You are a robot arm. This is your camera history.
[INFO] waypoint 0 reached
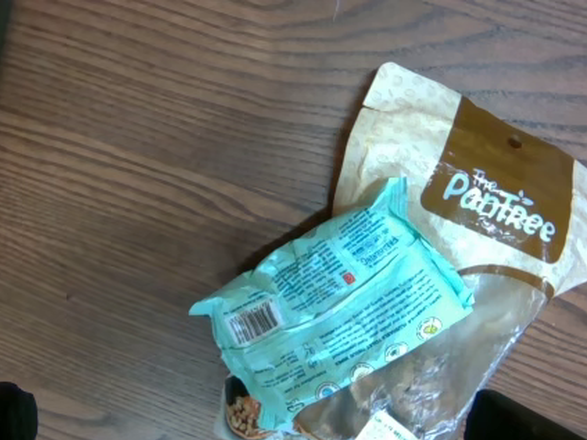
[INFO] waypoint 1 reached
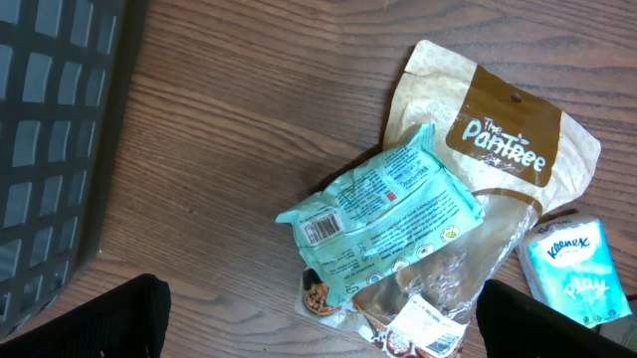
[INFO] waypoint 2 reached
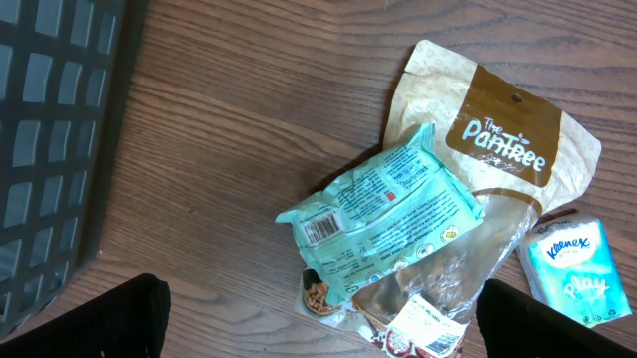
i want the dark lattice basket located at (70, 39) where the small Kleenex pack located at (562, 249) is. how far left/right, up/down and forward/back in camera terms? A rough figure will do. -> right: 311mm; down: 129mm; forward: 37mm
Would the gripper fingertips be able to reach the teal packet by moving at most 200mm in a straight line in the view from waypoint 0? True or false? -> true
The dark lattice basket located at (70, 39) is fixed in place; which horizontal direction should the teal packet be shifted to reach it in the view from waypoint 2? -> left
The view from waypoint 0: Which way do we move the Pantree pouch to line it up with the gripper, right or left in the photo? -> left
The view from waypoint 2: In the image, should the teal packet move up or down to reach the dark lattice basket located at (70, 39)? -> up
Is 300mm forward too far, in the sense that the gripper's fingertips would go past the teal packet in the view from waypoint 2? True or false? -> true
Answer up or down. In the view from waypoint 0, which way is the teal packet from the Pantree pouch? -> down
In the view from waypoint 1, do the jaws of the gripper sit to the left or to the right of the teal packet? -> left
